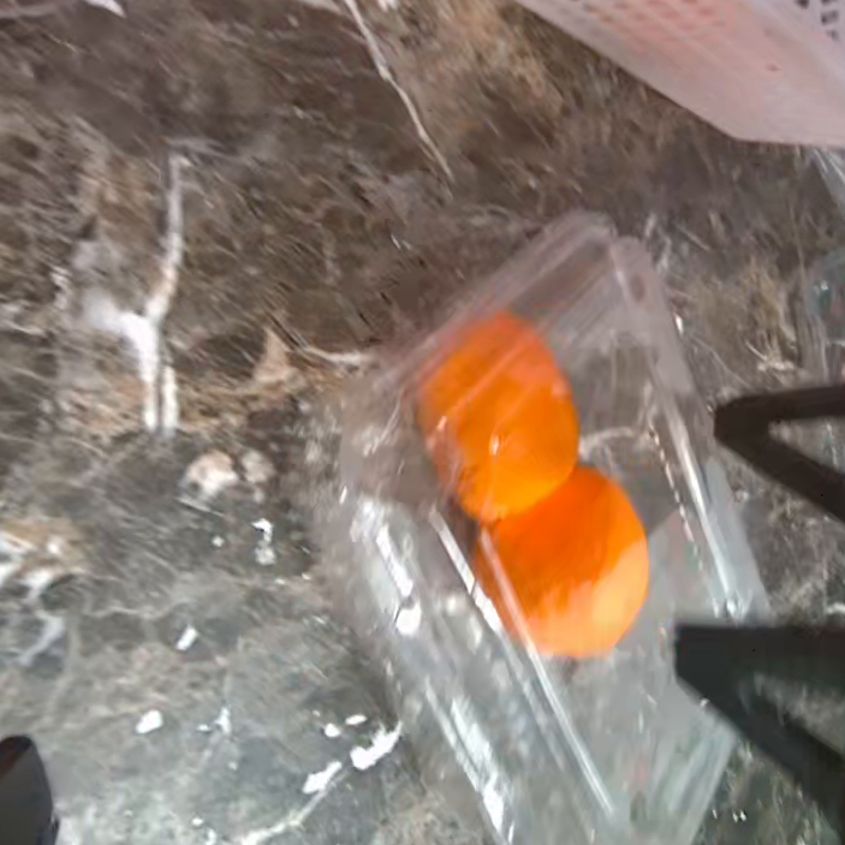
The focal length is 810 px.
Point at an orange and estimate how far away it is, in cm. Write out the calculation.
Location: (565, 552)
Opposite edges: (502, 618), (643, 526)
Span in the image = sqrt((643 - 502)^2 + (618 - 526)^2) = 168 px
Physical span ≈ 5.3 cm
Depth = focal length * physical span / span in the image = 810 * 5.3 / 168 = 25.6 cm
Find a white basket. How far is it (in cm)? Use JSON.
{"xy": [813, 46], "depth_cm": 26.1}
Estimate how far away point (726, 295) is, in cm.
43.3
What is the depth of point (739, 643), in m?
0.171
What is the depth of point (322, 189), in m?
0.257
